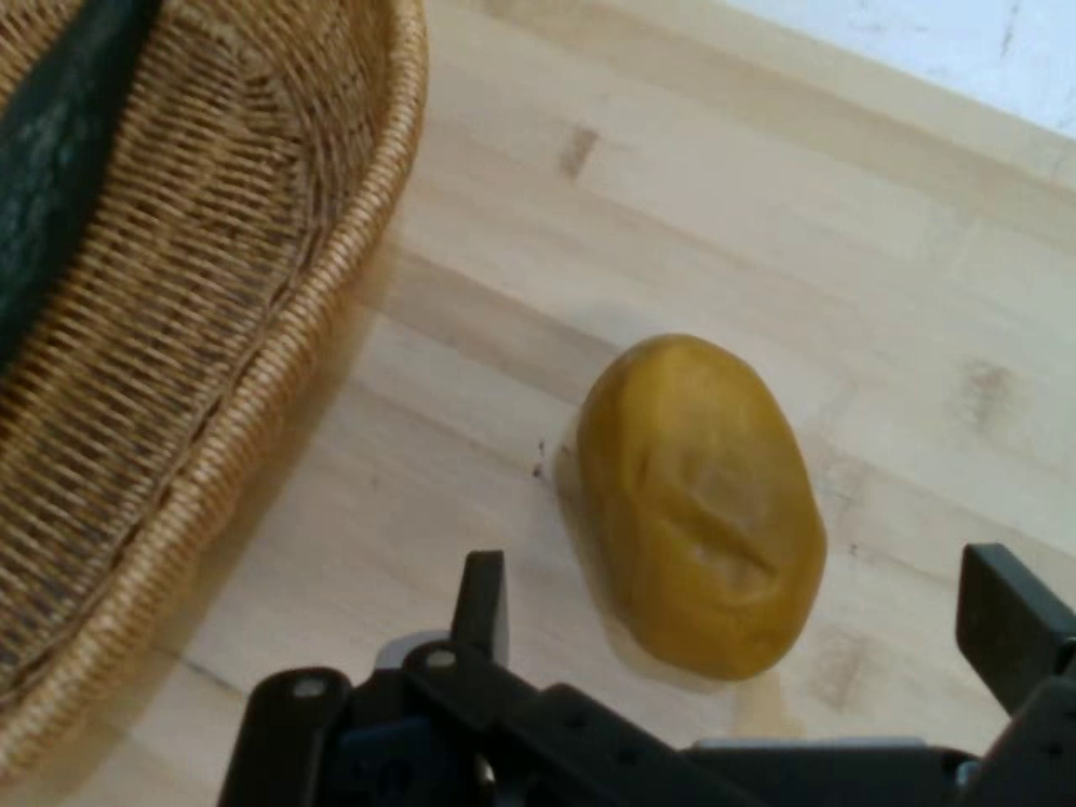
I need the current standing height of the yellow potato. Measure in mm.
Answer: 51mm
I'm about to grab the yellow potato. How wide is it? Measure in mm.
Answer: 56mm
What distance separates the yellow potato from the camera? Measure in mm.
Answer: 252mm
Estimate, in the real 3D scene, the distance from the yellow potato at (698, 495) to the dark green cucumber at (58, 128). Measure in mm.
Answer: 220mm
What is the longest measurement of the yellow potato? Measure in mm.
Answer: 89mm
